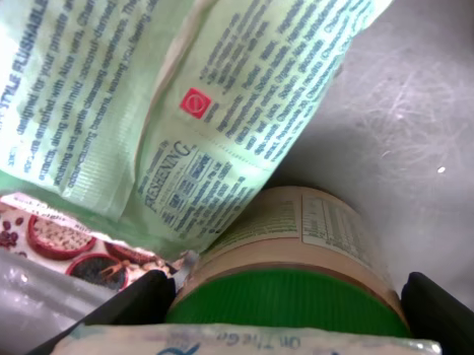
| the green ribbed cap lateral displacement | 0.4 cm right |
